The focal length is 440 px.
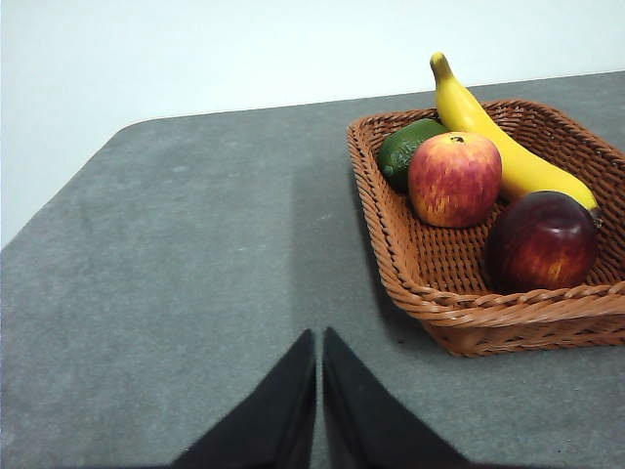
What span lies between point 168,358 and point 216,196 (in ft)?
0.71

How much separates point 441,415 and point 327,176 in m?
0.30

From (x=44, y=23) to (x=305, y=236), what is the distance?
538 millimetres

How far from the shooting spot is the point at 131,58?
2.153 feet

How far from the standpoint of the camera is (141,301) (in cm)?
33.2

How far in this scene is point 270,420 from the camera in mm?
78

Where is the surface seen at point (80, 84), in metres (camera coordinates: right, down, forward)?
(-0.360, -0.227, 0.671)

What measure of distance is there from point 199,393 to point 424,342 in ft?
0.45

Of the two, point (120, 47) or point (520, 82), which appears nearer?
point (120, 47)

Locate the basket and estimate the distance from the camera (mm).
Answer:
(469, 318), 218 mm

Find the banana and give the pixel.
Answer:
(493, 137)

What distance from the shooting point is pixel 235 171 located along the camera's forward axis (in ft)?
1.69

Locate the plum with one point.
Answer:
(543, 241)

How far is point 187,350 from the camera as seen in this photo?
0.940 feet

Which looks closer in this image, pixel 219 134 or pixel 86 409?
pixel 86 409

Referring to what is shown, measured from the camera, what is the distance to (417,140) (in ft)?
1.27

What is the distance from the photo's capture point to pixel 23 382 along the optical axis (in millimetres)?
277

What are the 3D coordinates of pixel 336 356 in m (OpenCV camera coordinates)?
(0.004, 0.028, 0.102)

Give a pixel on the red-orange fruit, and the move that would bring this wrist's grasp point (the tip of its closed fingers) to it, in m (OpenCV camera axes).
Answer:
(453, 179), offset (0.096, -0.070, 0.200)

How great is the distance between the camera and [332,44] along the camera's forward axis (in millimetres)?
662
